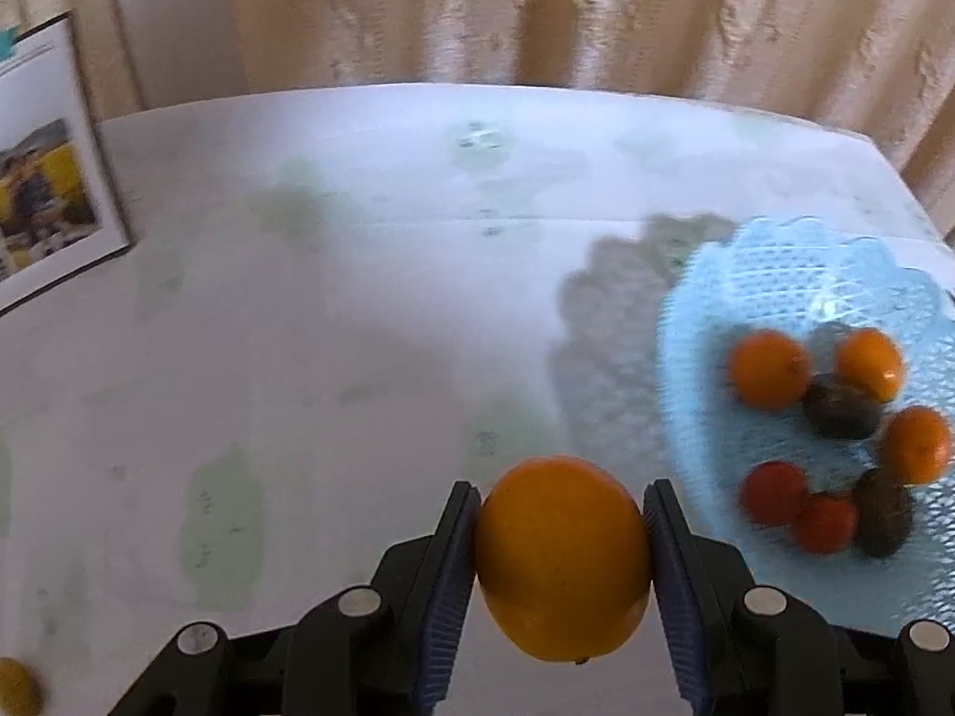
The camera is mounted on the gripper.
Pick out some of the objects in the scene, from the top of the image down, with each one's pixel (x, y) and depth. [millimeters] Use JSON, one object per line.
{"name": "dark brown fruit", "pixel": [835, 407], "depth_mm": 234}
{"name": "dark brown fruit", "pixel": [885, 507], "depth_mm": 215}

